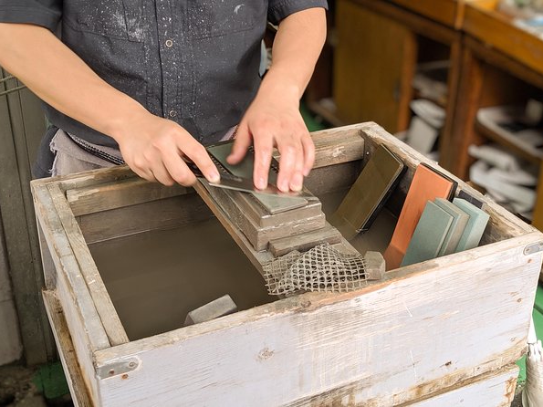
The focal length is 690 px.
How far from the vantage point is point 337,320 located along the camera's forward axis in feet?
2.87

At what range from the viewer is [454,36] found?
8.25 ft

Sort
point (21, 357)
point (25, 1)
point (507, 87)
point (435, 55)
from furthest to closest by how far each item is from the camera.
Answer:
point (435, 55) → point (507, 87) → point (21, 357) → point (25, 1)

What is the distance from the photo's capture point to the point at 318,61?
140 inches

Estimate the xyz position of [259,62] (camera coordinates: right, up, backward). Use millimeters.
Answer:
(-23, 278, -1370)

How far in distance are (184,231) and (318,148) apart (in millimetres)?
281

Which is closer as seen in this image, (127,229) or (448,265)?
(448,265)

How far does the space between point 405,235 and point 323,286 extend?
0.28 m

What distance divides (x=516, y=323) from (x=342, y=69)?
7.99 feet

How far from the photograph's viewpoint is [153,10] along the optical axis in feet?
3.81

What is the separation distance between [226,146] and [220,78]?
23 cm

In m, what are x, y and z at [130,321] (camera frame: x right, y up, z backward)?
(-0.21, -0.17, -1.02)

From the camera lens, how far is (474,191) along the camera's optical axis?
107cm

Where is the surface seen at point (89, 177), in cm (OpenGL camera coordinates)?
(-30, 4, -114)

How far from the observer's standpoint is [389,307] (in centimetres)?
90

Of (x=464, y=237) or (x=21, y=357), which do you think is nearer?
(x=464, y=237)

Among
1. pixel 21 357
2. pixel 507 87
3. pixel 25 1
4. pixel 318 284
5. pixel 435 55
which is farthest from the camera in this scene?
pixel 435 55

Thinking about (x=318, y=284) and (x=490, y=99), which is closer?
(x=318, y=284)

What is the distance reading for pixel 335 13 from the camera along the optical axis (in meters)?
3.39

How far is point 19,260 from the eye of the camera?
180 centimetres

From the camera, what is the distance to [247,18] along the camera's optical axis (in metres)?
1.26

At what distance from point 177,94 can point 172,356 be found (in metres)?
0.58

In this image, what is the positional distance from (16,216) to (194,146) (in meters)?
0.97
